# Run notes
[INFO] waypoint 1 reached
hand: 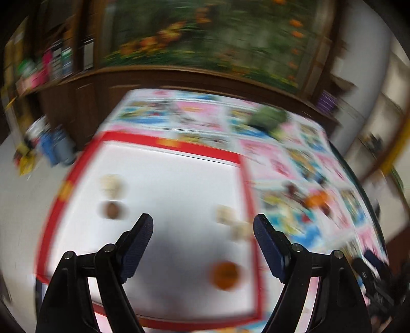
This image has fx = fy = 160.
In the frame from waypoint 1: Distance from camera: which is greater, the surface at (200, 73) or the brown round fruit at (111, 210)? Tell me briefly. The surface at (200, 73) is more distant.
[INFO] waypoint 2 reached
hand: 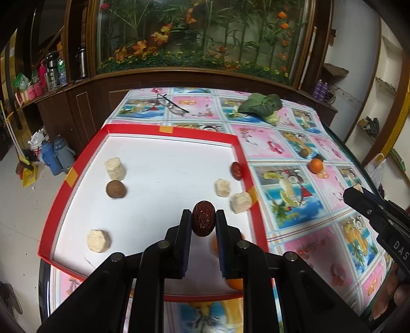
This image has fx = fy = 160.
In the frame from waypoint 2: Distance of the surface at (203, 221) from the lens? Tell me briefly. It's about 11.0 cm away.
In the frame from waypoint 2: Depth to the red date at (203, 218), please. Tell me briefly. The red date at (203, 218) sits about 11.2 cm away.
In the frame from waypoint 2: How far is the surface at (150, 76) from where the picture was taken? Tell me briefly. Around 92.9 cm.
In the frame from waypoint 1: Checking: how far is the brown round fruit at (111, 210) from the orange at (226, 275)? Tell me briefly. About 14.6 cm, straight-line.
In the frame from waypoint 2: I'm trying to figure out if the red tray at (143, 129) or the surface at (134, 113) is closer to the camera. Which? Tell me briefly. Pretty sure it's the red tray at (143, 129).
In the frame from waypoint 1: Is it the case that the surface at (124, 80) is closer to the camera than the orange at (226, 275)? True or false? False.
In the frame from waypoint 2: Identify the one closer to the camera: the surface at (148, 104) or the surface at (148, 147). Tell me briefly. Closer: the surface at (148, 147)
